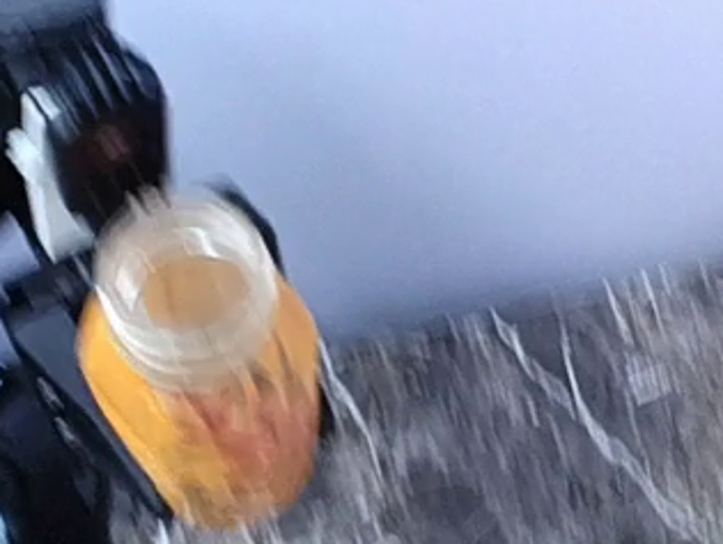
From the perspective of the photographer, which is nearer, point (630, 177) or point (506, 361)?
point (506, 361)

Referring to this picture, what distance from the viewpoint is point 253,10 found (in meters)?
0.574

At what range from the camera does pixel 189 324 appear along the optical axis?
0.557 feet

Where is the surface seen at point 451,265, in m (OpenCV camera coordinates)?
(0.086, -0.006, 0.751)

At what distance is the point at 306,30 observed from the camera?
0.593m

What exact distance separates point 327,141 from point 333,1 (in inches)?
4.75

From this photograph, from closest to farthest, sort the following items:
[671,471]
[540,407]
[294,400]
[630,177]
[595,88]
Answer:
1. [294,400]
2. [671,471]
3. [540,407]
4. [595,88]
5. [630,177]

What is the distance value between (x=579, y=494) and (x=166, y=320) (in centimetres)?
46.3

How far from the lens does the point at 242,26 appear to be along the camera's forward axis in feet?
1.903

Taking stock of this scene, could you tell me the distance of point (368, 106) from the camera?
64.1 centimetres

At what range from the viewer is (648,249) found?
799 mm

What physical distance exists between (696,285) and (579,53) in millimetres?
261

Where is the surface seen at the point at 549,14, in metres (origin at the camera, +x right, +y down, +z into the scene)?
(0.161, -0.215, 0.628)

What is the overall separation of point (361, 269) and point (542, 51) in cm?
25.8

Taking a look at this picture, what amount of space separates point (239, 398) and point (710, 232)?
29.74 inches

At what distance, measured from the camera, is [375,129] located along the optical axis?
25.78 inches

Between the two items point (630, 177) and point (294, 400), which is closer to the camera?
point (294, 400)

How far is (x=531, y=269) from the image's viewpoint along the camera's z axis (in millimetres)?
778

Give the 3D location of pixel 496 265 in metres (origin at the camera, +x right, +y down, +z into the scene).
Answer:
(0.133, -0.006, 0.766)

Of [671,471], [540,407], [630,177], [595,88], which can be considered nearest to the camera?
[671,471]

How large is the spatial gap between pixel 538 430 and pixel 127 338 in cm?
49.6

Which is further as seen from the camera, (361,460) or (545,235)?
(545,235)

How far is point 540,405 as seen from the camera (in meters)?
0.631
